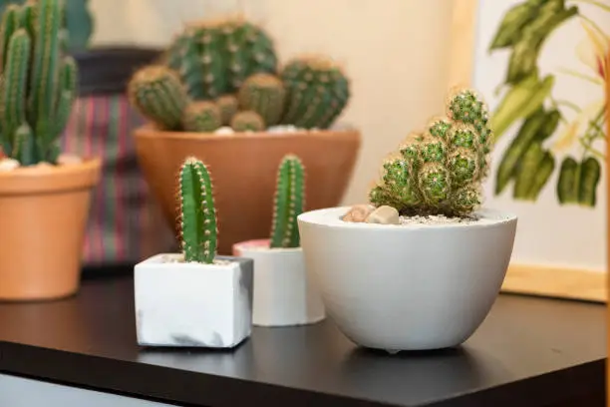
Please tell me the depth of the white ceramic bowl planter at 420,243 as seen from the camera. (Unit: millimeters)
1021
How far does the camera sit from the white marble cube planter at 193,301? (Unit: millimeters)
1086
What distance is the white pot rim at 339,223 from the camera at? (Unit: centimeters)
104.4
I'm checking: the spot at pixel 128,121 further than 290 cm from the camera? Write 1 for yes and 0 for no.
0
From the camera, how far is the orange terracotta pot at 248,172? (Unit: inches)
50.7
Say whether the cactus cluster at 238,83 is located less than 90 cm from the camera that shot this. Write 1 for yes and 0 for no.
0
